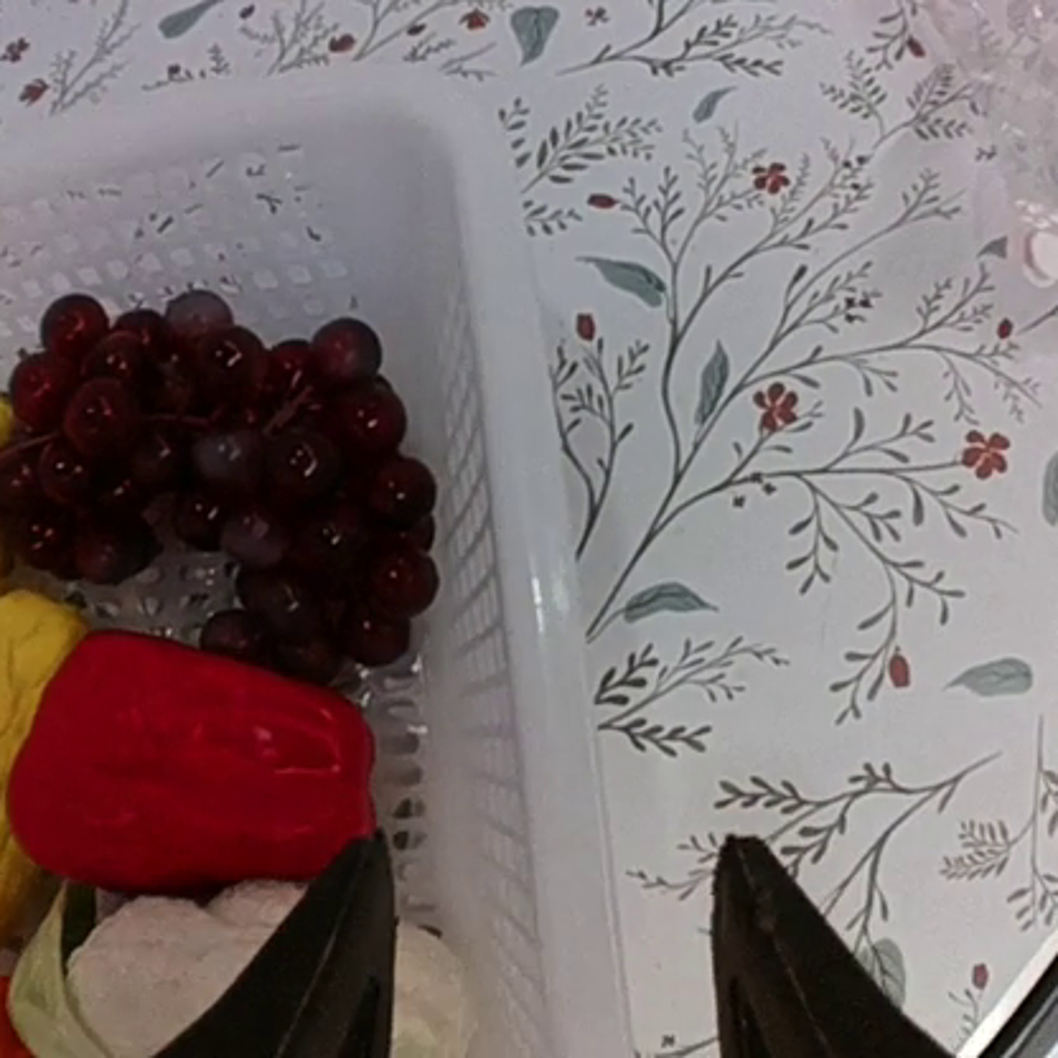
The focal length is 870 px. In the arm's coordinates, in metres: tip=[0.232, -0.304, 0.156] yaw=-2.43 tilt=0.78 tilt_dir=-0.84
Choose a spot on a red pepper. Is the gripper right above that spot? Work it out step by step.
Red pepper: pixel (179, 766)
Spot straight below the gripper: (560, 828)
Gap right in the picture ≈ -0.088 m
Gap up in the picture ≈ 0.005 m
Picture right, in the arm's axes = (cos(yaw), sin(yaw)) = (cos(-2.43), sin(-2.43)) = (-0.757, -0.653)
Picture up, in the arm's axes = (-sin(yaw), cos(yaw)) = (0.653, -0.757)
Move = gap right · picture right + gap up · picture up = -0.088 · (-0.757, -0.653) + 0.005 · (0.653, -0.757) = (0.070, 0.054) m
New position = tip + move = (0.232, -0.304) + (0.070, 0.054) = (0.302, -0.250) m
Distance to move = √(0.070² + 0.054²) = 0.088 m
Lined up (within 0.02 m)? 0.088 ≥ 0.02, so no
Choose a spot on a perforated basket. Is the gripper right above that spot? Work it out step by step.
Perforated basket: pixel (314, 199)
Spot straight below the gripper: (560, 828)
Gap right in the picture ≈ -0.063 m
Gap up in the picture ≈ 0.143 m
Picture right, in the arm's axes = (cos(yaw), sin(yaw)) = (cos(-2.43), sin(-2.43)) = (-0.757, -0.653)
Picture up, in the arm's axes = (-sin(yaw), cos(yaw)) = (0.653, -0.757)
Move = gap right · picture right + gap up · picture up = -0.063 · (-0.757, -0.653) + 0.143 · (0.653, -0.757) = (0.141, -0.067) m
New position = tip + move = (0.232, -0.304) + (0.141, -0.067) = (0.373, -0.371) m
Distance to move = √(0.141² + (-0.067)²) = 0.156 m
Lined up (within 0.02 m)? 0.156 ≥ 0.02, so no
